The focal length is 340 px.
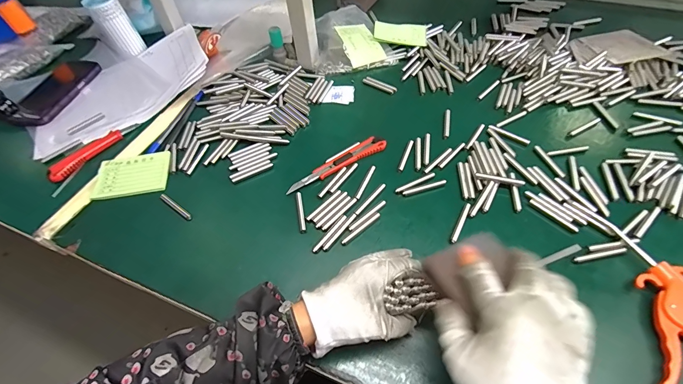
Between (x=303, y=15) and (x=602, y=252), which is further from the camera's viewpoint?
(x=303, y=15)

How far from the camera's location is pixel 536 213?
0.400m

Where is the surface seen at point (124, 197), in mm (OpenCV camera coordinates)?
(-296, 7, 461)

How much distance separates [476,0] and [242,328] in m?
0.821

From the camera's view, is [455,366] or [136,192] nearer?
[455,366]

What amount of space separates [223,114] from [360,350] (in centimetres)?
40.6

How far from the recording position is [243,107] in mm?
543

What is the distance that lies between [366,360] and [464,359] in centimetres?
11.5

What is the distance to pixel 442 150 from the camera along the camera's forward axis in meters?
0.468

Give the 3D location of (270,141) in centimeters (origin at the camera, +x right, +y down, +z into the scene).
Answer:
(-10.5, -7.4, 49.8)

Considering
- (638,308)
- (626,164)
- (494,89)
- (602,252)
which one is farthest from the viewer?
(494,89)

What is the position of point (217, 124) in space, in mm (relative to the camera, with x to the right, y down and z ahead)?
(-192, -104, 522)

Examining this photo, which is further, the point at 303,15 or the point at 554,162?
the point at 303,15

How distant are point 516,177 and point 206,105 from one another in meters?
0.486

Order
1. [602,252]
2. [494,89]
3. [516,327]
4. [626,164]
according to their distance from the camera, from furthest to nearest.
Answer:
[494,89] > [626,164] > [602,252] > [516,327]

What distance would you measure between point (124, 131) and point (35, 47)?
36.7 cm

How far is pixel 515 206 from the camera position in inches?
15.88

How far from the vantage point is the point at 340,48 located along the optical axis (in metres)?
0.595

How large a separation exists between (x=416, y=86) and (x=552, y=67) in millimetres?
221

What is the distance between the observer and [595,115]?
1.644 feet

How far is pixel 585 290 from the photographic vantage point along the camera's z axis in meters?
0.346

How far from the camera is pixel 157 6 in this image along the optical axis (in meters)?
0.647

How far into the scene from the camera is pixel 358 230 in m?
0.400
